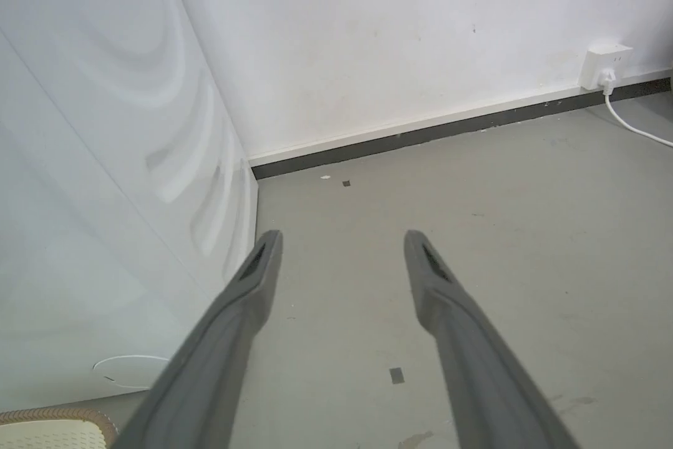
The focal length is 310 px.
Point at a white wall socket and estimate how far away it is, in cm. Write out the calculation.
Location: (605, 57)
Edges: (584, 61), (622, 72)
Size in the image = sqrt((622 - 584)**2 + (72 - 61)**2) = 40 px
Real size ~ 9.4 cm
Distance from the camera = focal length * real size / size in the image = 310 * 9.4 / 40 = 72.8 cm
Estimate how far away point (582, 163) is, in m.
0.667
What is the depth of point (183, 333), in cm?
34.3
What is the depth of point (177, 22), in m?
0.487
